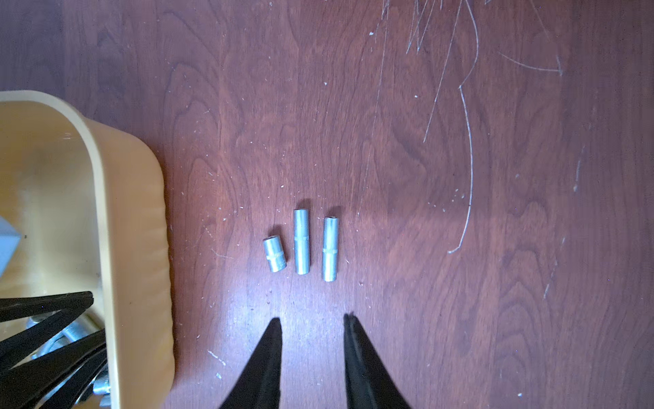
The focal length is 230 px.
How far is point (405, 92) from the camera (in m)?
0.168
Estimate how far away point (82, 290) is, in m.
0.202
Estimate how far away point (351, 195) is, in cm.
17.6
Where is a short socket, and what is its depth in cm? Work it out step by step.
Location: (276, 257)
Endpoints: (269, 237), (279, 270)
Size in pixels = √((279 − 269)² + (270 − 237)²) = 34 px
True size ≈ 2.5 cm
Distance from the camera = focal length × true size / size in pixels = 230 × 2.5 / 34 = 16.9 cm
